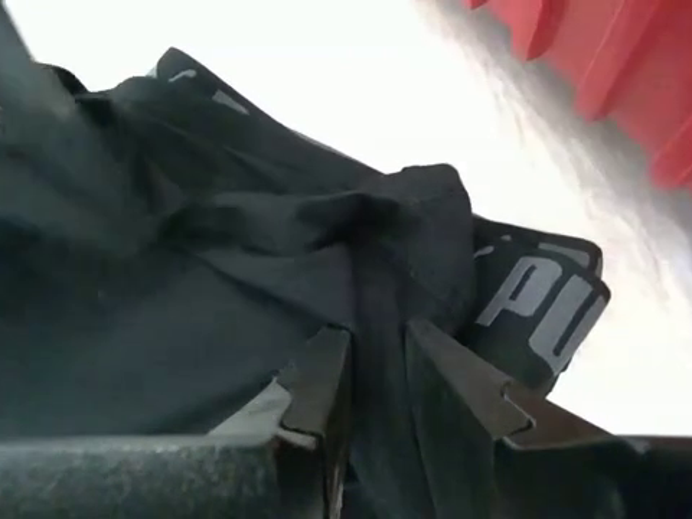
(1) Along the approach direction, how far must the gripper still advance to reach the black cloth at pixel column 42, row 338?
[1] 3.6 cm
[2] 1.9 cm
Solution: [2]
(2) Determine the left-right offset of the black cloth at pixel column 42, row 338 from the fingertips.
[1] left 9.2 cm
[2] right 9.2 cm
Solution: [1]
